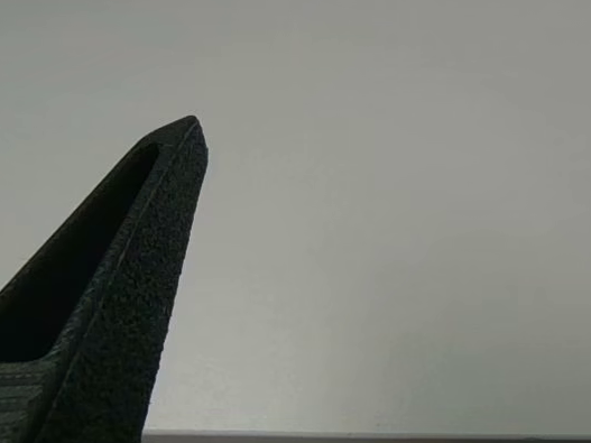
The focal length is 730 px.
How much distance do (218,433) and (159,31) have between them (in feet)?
0.72

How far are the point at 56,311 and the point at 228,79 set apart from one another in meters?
0.27

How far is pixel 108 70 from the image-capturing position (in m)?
0.36

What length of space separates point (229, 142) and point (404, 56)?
0.09 meters

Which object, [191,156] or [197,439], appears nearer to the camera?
[191,156]

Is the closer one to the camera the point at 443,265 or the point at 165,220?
the point at 165,220

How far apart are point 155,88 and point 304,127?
0.08 m

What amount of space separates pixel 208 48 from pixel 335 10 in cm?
6.7

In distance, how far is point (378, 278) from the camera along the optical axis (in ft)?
0.85

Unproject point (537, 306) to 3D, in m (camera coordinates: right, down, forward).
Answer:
(0.083, 0.030, 0.240)

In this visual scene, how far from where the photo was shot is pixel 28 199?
1.032 ft

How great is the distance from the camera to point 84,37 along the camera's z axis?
0.38m

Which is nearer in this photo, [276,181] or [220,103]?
[276,181]

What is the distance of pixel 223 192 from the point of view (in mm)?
299

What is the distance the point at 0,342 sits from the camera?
0.285 feet

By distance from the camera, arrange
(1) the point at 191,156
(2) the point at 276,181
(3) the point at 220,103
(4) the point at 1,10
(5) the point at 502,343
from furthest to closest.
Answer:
(4) the point at 1,10
(3) the point at 220,103
(2) the point at 276,181
(5) the point at 502,343
(1) the point at 191,156

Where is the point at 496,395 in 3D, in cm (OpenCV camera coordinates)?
(6.3, 5.5, 22.5)

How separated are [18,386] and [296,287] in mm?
187

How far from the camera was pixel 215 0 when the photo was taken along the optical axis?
39.0cm

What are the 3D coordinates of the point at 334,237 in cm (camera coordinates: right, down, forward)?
(1.6, 0.6, 27.5)

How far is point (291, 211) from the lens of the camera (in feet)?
0.94

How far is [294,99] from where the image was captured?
0.33m

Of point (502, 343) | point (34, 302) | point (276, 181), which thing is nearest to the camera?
point (34, 302)
